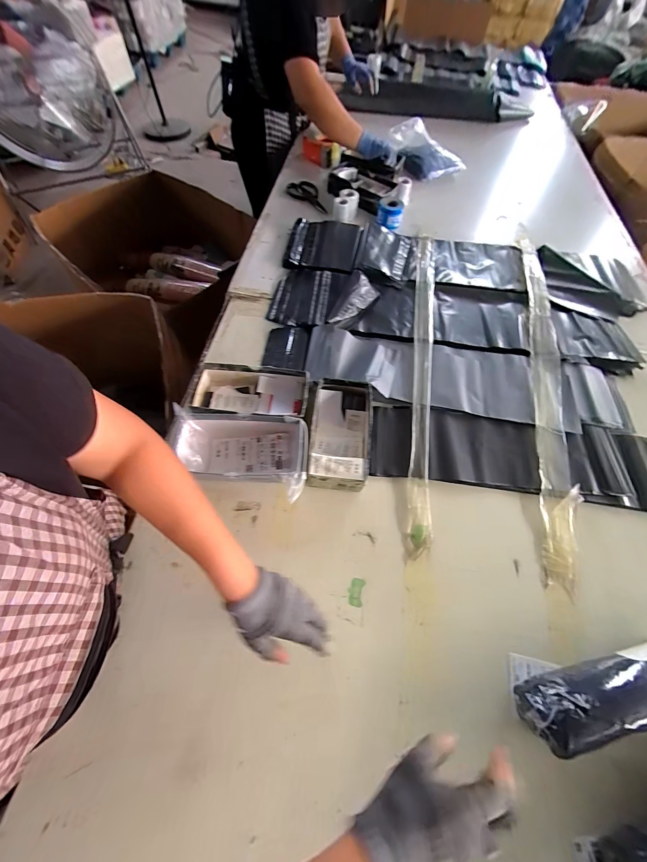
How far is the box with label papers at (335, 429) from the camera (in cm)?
60.8
